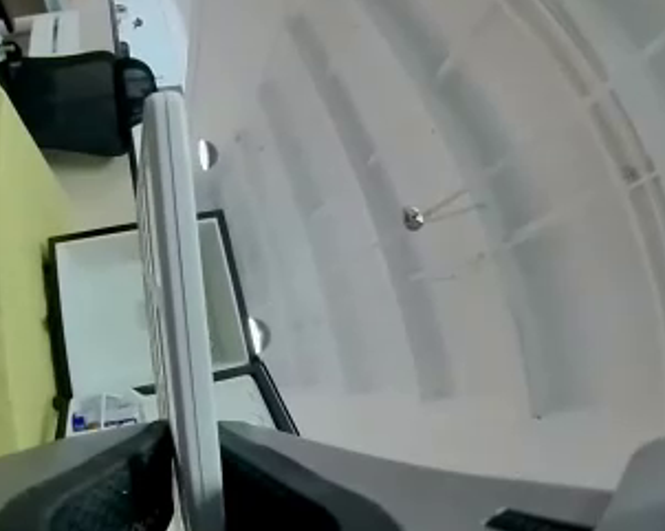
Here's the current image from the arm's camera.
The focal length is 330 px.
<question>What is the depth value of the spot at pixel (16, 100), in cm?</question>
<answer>70.2 centimetres.</answer>
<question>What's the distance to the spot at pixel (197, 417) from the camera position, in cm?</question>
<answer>7.6 centimetres.</answer>
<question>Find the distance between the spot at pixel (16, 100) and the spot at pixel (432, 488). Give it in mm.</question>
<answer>1375 millimetres.</answer>
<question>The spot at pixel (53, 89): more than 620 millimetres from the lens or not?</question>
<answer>Yes.</answer>
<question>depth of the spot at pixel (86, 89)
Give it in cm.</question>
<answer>92.5 centimetres.</answer>
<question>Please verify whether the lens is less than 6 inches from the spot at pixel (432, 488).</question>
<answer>Yes.</answer>
